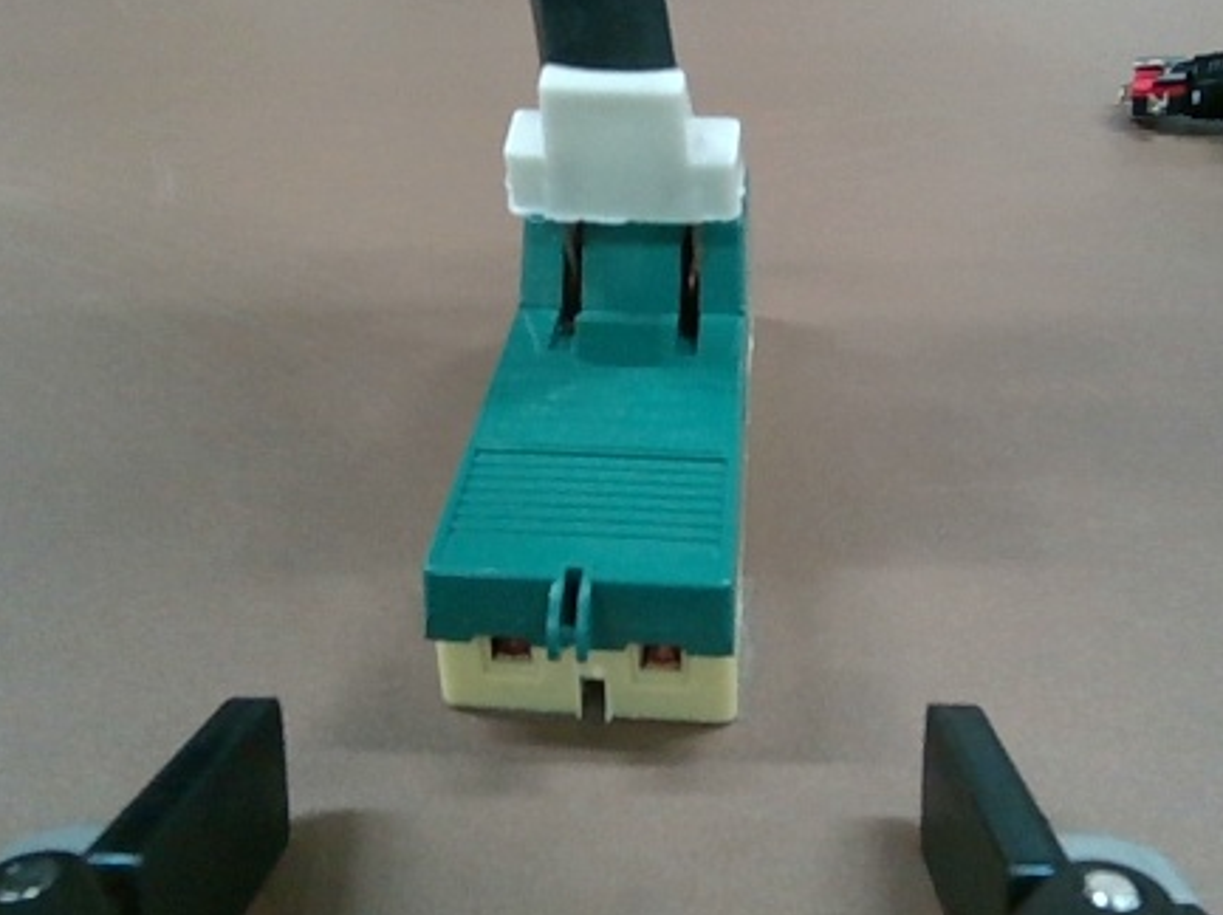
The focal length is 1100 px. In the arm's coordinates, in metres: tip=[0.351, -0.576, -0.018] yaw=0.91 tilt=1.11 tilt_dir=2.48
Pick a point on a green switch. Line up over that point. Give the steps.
Green switch: pixel (588, 515)
Where the gripper would land: (601, 770)
Gap right in the image ≈ -0.001 m
Gap up in the image ≈ 0.016 m
Image right, in the arm's axes = (cos(yaw), sin(yaw)) = (cos(0.91), sin(0.91)) = (0.614, 0.790)
Image up, in the arm's axes = (-sin(yaw), cos(yaw)) = (-0.790, 0.614)
Move = gap right * image right + gap up * image up = -0.001 * (0.614, 0.790) + 0.016 * (-0.790, 0.614) = (-0.013, 0.009) m
New position = tip + move = (0.351, -0.576) + (-0.013, 0.009) = (0.338, -0.567) m
Length of the move = sqrt((-0.013)^2 + 0.009^2) = 0.016 m
Already lined up (within 0.02 m)? 0.016 < 0.02, so yes
